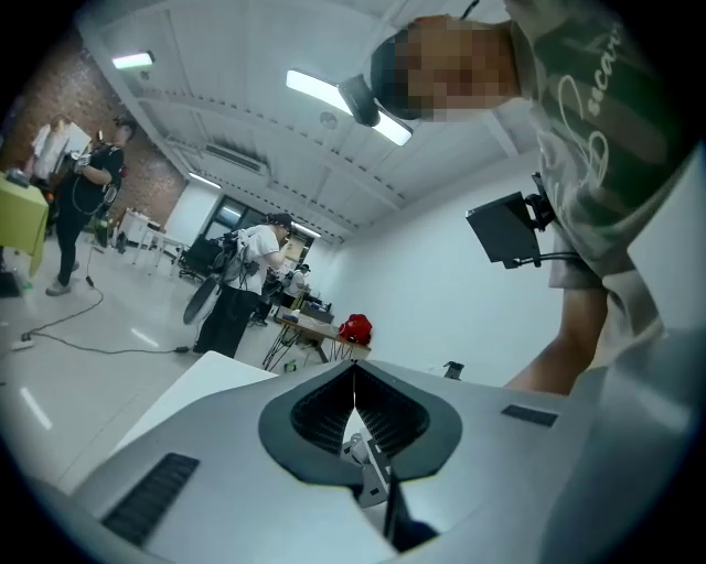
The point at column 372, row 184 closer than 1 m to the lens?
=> Nope
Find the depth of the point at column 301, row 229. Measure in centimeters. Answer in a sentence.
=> The point at column 301, row 229 lies at roughly 456.2 cm from the camera.
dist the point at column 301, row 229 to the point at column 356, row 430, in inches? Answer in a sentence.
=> The point at column 301, row 229 and the point at column 356, row 430 sit about 188.6 in from each other.
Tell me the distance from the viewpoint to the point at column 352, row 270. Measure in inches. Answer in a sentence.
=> Relative to the camera, the point at column 352, row 270 sits at a depth of 131.5 in.
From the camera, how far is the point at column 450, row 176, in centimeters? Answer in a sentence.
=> Relative to the camera, the point at column 450, row 176 sits at a depth of 168.3 cm.
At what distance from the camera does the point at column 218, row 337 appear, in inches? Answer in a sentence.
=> The point at column 218, row 337 sits 46.0 in from the camera.
